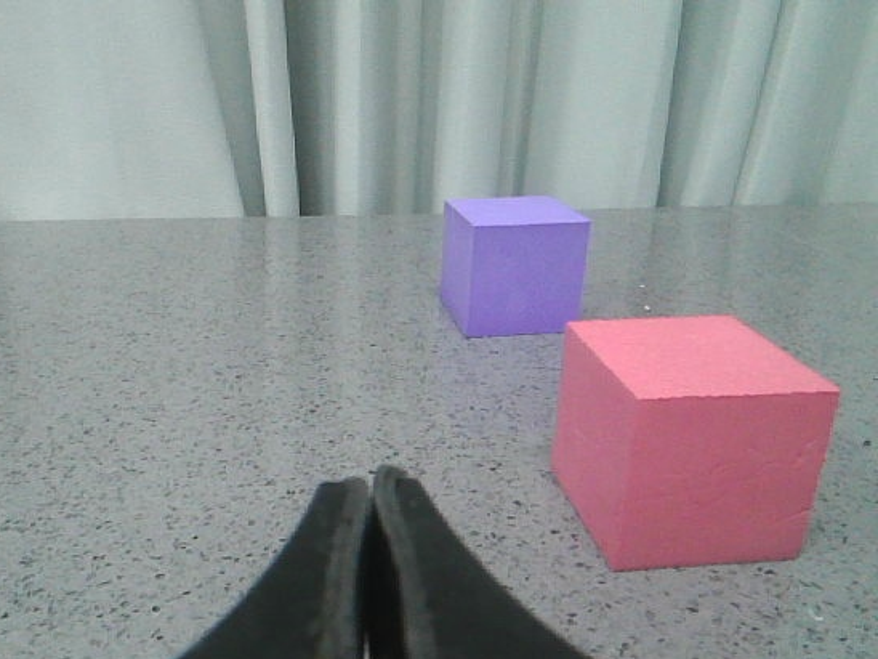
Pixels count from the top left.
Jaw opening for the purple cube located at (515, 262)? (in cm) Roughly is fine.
8 cm
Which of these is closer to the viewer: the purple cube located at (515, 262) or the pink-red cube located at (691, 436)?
the pink-red cube
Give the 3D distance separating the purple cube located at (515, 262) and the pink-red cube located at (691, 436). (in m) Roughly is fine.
0.18 m
